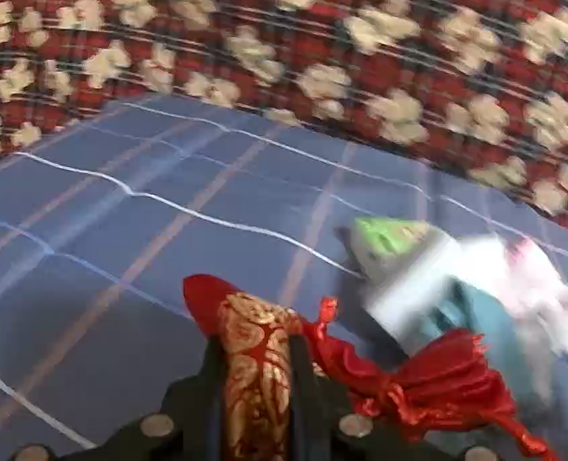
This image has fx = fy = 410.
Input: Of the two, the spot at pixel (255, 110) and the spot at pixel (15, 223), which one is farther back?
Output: spot at pixel (255, 110)
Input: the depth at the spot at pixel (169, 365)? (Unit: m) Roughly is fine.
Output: 0.18
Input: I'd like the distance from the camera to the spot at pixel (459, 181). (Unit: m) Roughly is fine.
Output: 0.48
